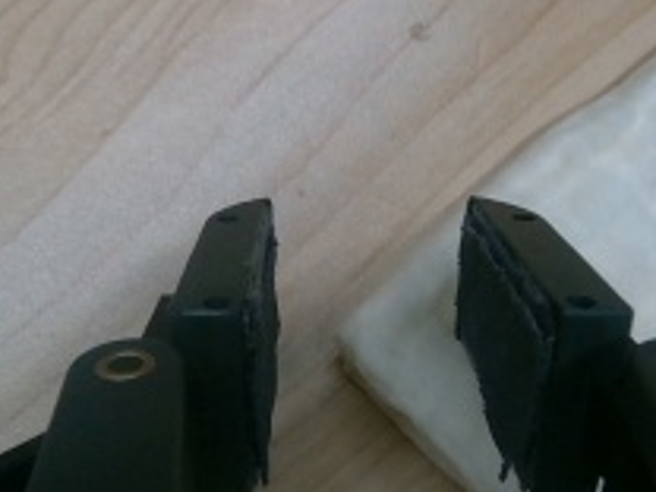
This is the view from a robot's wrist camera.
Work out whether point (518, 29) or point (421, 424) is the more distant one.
point (518, 29)
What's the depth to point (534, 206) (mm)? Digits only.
124
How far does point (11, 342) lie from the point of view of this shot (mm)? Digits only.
111
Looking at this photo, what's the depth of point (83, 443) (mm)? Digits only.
61
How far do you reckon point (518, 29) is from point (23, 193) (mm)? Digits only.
98
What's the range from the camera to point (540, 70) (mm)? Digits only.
134
